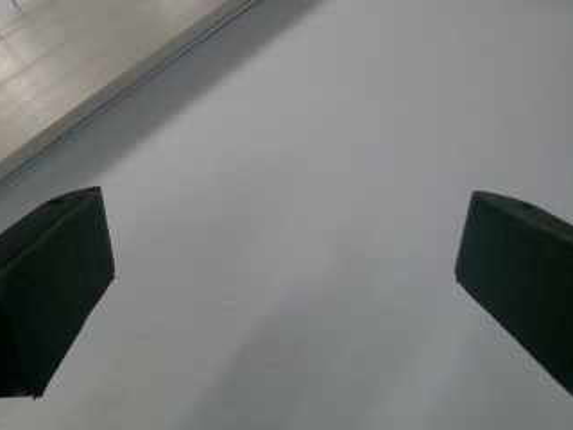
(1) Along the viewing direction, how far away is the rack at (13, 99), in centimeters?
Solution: It's about 22.5 cm away.
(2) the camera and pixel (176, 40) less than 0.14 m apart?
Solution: No
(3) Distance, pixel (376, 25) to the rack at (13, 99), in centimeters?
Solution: They're about 23.8 cm apart.
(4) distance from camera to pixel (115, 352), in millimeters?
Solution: Pixel (115, 352) sits about 152 mm away.
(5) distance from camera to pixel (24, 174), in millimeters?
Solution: Around 209 mm.
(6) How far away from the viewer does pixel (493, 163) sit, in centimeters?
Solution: Pixel (493, 163) sits about 19.5 cm away.
